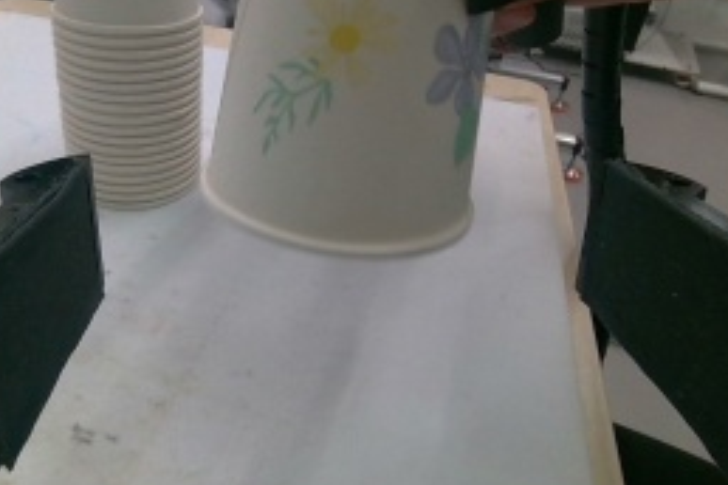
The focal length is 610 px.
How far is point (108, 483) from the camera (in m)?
0.187
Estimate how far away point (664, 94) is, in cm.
255.0
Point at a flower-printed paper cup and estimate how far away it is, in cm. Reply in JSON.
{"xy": [348, 111], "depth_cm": 12.4}
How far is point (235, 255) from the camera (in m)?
0.290
